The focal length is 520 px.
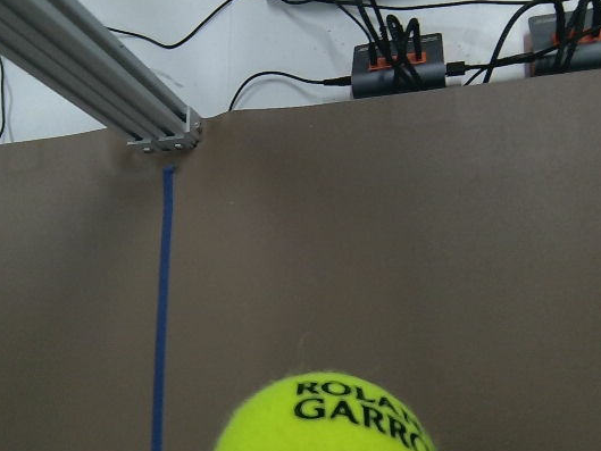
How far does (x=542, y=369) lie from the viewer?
375 mm

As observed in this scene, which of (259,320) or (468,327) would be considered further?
(259,320)

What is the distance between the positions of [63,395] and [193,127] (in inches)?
10.85

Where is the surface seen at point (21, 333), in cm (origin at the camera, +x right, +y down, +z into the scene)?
(-27.4, 10.6, 50.1)

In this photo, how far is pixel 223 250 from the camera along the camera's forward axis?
1.523 ft

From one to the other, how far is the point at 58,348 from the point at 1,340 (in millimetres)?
70

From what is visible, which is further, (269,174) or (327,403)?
(269,174)

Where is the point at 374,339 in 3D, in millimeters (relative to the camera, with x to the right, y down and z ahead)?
(58, 89, 411)

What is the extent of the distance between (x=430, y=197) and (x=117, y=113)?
0.27 meters

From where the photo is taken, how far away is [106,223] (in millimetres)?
505

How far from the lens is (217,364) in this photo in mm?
440

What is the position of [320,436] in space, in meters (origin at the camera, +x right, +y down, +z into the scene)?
(0.005, 0.055, 0.135)

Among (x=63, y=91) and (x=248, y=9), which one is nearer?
(x=63, y=91)

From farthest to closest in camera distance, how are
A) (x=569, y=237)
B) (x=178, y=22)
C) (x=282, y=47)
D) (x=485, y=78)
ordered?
(x=178, y=22)
(x=282, y=47)
(x=485, y=78)
(x=569, y=237)

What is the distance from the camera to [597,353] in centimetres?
36.8

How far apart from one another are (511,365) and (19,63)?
0.41 m

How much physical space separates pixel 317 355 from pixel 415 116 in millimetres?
214

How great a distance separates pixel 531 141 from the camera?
16.35 inches

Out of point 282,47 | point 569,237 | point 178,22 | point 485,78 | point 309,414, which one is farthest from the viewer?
point 178,22

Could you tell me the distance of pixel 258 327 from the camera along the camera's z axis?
17.25 inches

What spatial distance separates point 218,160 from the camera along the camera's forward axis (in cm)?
48.5

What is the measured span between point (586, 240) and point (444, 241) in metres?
0.10

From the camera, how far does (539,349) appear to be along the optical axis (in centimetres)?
37.9
